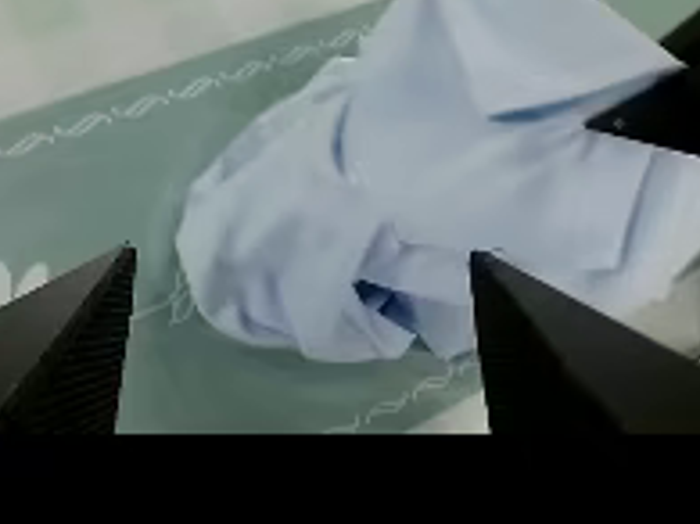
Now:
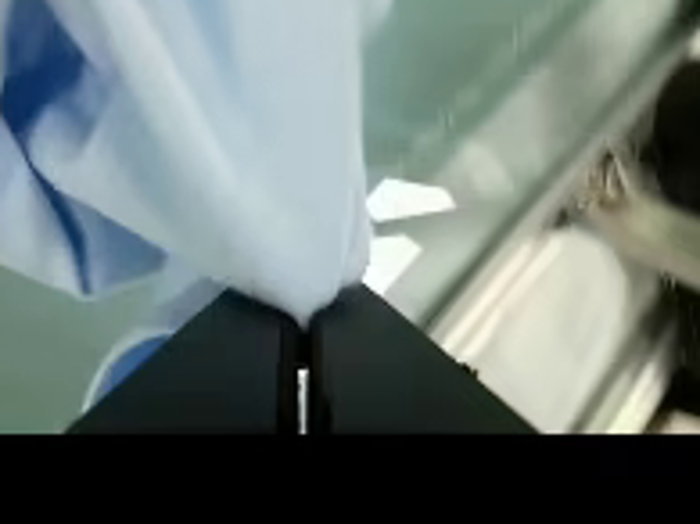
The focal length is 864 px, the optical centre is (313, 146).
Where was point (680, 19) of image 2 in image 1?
out of view
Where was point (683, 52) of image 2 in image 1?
out of view
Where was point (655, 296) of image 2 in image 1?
out of view
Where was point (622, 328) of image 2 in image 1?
out of view
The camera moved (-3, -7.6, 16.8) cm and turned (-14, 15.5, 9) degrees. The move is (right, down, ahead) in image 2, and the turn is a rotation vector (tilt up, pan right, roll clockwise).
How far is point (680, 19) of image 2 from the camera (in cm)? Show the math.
Same point in image 1: out of view, so can't triangulate
Depth ≈ 57.6 cm
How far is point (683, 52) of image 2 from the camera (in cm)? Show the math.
Same point in image 1: out of view, so can't triangulate
Depth ≈ 57.2 cm
